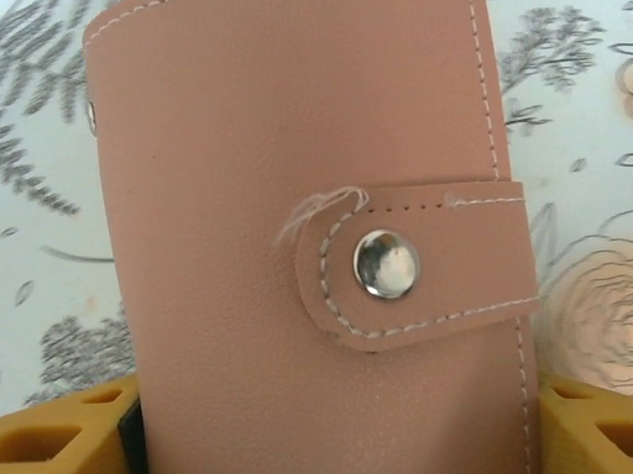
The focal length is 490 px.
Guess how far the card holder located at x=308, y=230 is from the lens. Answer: The card holder located at x=308, y=230 lies at roughly 2.5 in from the camera.
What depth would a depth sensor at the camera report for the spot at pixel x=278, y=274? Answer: Judging by eye, the spot at pixel x=278, y=274 is 2.6 in from the camera.
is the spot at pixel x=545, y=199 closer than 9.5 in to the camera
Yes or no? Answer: Yes
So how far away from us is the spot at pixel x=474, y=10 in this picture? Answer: The distance from the camera to the spot at pixel x=474, y=10 is 3.0 in.
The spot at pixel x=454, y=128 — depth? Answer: The estimated depth of the spot at pixel x=454, y=128 from the camera is 2.8 in.
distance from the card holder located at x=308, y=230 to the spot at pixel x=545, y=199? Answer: The distance separating the card holder located at x=308, y=230 and the spot at pixel x=545, y=199 is roughly 2.4 in.
